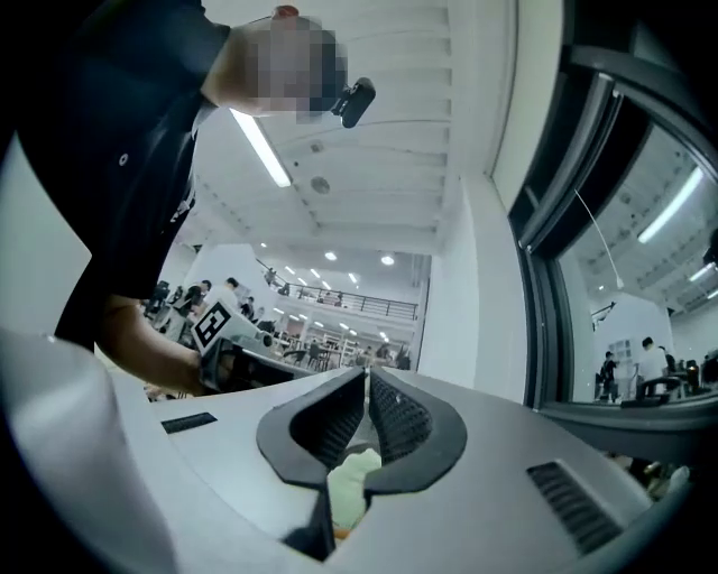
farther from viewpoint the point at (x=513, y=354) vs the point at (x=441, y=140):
point at (x=441, y=140)
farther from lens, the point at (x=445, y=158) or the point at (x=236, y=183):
point at (x=236, y=183)
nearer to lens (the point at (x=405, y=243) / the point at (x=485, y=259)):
point at (x=485, y=259)
